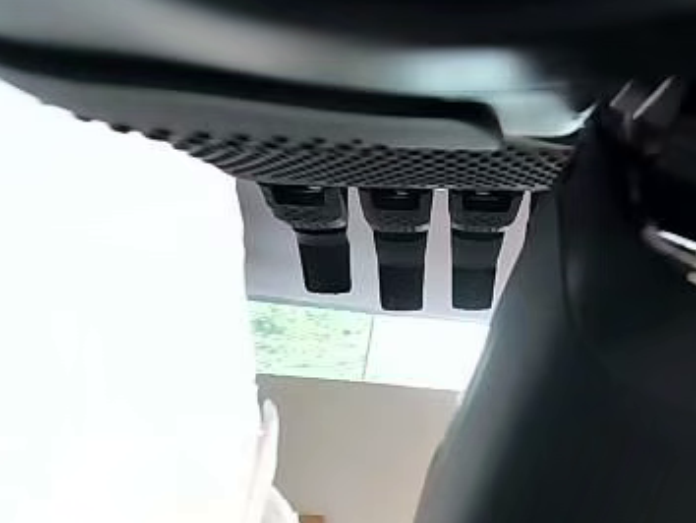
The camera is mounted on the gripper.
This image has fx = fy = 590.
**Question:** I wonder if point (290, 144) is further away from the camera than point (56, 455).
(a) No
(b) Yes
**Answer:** a

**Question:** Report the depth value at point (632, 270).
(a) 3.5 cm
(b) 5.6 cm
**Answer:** b

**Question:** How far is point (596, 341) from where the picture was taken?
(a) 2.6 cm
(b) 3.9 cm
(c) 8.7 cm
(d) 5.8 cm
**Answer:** d

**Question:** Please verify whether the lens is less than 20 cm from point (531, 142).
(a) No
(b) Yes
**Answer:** b

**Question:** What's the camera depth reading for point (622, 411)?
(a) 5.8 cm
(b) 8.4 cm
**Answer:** a

